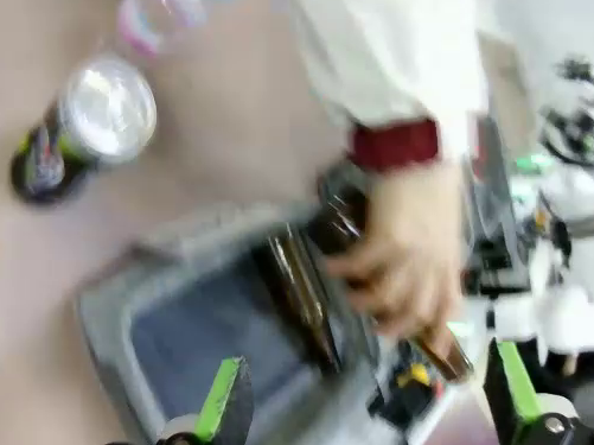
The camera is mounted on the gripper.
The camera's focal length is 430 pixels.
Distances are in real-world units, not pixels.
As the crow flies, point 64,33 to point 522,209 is 207cm.
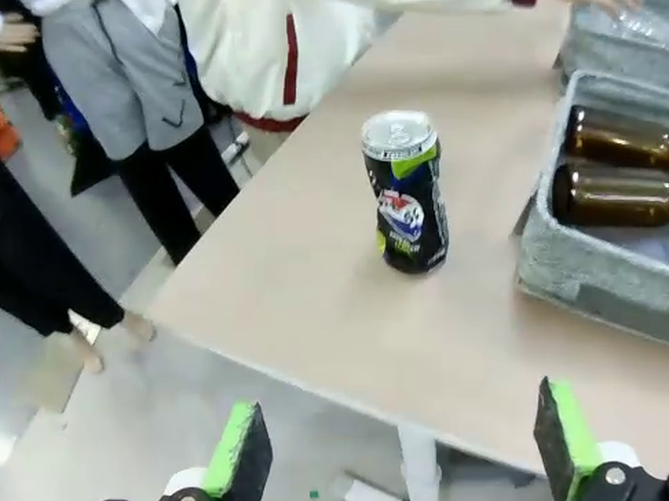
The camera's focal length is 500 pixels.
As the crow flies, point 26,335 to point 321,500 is 128cm.
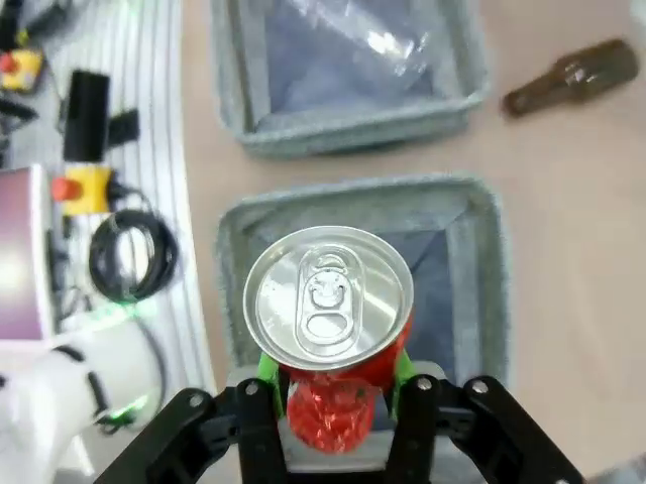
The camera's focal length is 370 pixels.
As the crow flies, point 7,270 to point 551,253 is 82cm.
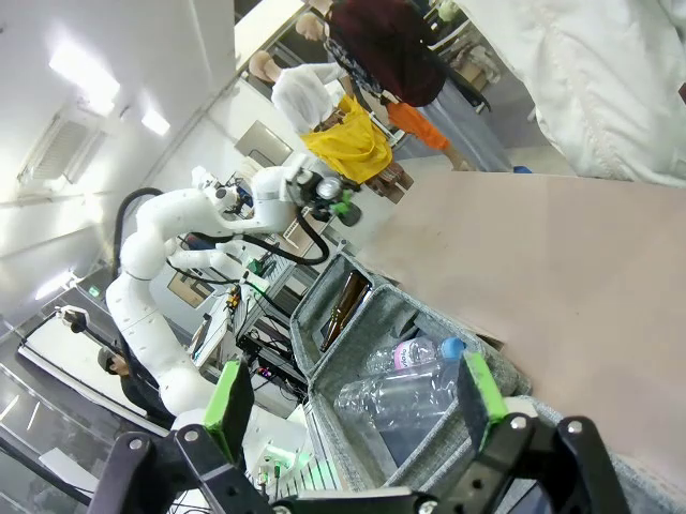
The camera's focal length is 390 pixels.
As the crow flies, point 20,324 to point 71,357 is 73cm.
